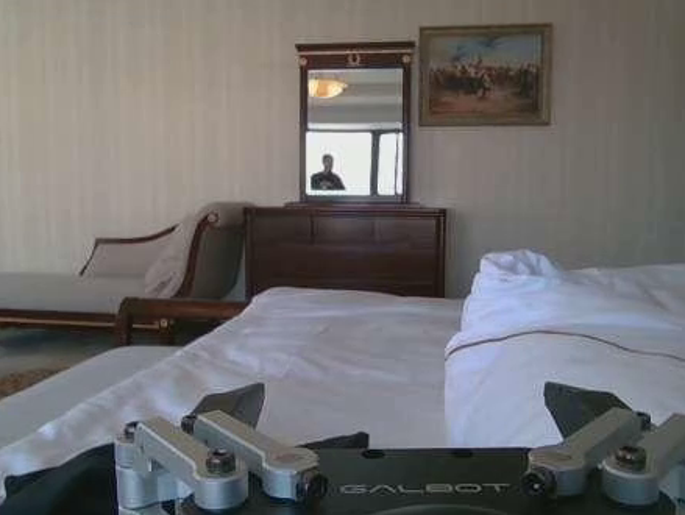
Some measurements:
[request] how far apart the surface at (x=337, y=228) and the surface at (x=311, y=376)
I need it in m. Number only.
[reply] 2.40
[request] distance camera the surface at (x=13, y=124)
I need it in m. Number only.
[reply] 4.23
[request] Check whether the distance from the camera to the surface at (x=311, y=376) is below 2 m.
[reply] yep
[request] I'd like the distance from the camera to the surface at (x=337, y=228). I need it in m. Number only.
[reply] 3.46
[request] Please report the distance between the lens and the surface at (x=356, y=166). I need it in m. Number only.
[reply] 3.85
